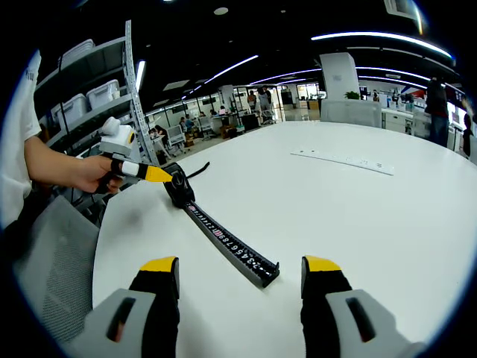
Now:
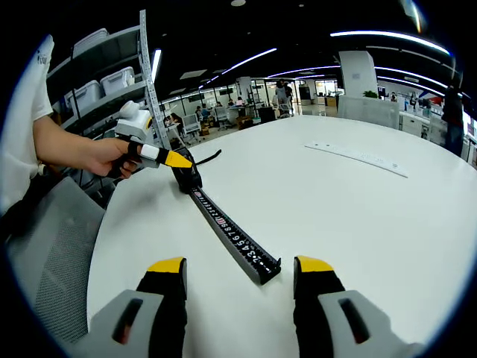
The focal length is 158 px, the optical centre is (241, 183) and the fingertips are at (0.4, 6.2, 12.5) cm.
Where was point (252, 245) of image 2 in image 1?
[250, 252]
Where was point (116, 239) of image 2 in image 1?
[114, 255]
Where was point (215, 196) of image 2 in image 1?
[209, 209]
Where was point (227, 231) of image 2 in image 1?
[225, 242]
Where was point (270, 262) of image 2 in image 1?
[269, 267]
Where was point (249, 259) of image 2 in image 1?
[249, 265]
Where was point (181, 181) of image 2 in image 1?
[174, 196]
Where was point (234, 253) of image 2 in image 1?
[234, 261]
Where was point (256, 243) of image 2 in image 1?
[254, 251]
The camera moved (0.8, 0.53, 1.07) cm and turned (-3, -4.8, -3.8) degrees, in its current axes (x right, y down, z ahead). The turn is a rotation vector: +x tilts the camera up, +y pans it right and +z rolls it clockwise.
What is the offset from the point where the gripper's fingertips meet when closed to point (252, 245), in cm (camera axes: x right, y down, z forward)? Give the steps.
In image 1: (250, 252)
Lens distortion: small
Corrected for the turn = (250, 252) rotated by (3, 4.8, 3.8) degrees = (259, 244)
Shift in x = 259 - 252 = 7 px, too small to triangulate
Estimated depth: about 15.6 cm
Right of the camera: about 1.1 cm
Down from the camera: about 6.4 cm
Offset = (right, down, depth) - fingertips = (1.1, 6.4, 15.6) - (0.4, 6.2, 12.5) = (0.7, 0.2, 3.1) cm
Between the fingers? no
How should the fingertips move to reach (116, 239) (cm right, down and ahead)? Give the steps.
In image 1: (114, 255)
Lens distortion: too large to triangulate
Estimated depth: about 21.1 cm
Right of the camera: about -23.2 cm
Down from the camera: about 10.2 cm
Offset = (right, down, depth) - fingertips = (-23.2, 10.2, 21.1) - (0.4, 6.2, 12.5) = (-23.6, 4.0, 8.6) cm
Between the fingers? no
